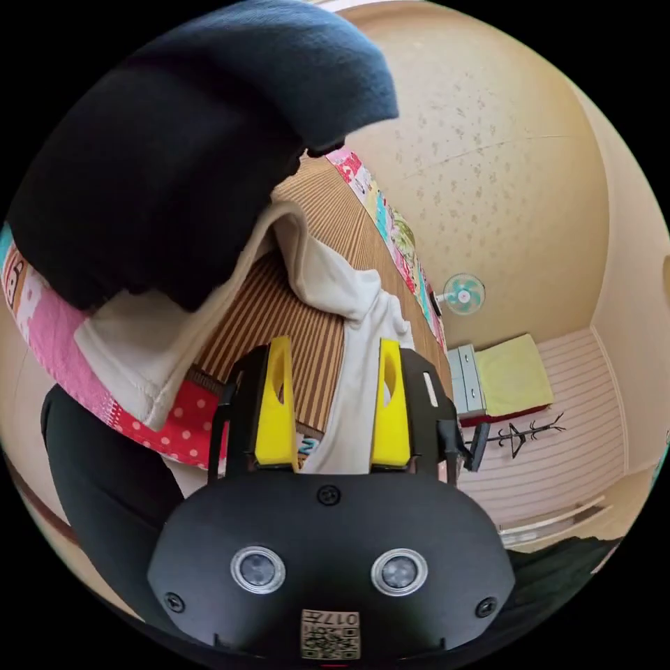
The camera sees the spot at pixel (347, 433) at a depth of 27.9 cm.
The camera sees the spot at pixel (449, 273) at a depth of 171.2 cm.
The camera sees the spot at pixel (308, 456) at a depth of 22.3 cm.
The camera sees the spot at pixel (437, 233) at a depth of 142.5 cm.
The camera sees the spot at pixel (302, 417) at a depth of 22.5 cm.
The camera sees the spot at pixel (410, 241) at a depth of 125.7 cm.
